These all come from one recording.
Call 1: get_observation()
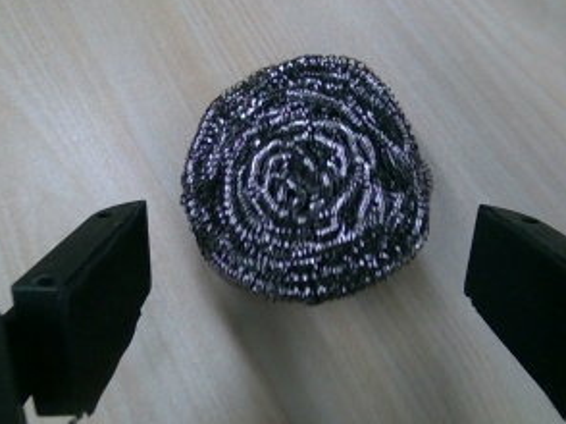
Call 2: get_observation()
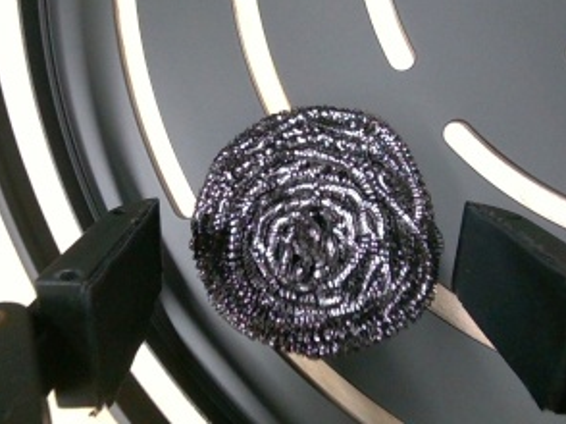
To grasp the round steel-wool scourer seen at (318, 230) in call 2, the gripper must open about 56 millimeters.
